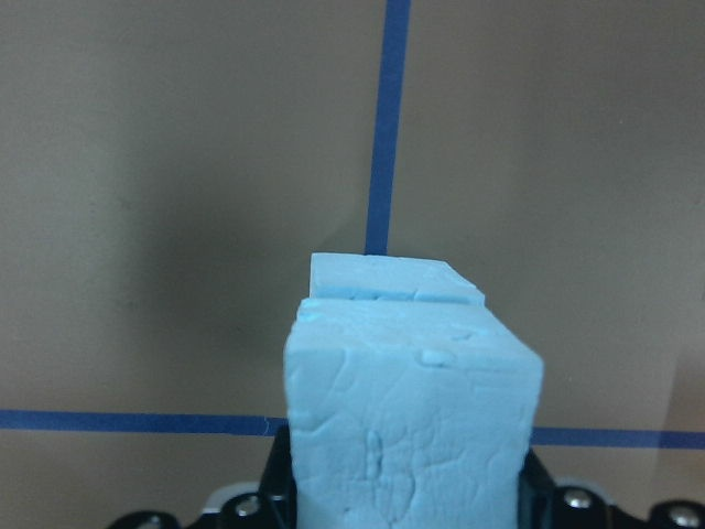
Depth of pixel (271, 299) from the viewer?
About 22.7 centimeters.
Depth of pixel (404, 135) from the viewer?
About 21.5 centimeters.
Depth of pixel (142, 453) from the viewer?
About 24.1 centimeters.
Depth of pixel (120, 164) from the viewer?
About 20.9 centimeters.
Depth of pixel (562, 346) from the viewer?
About 24.3 centimeters.
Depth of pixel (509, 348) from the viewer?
About 12.8 centimeters.
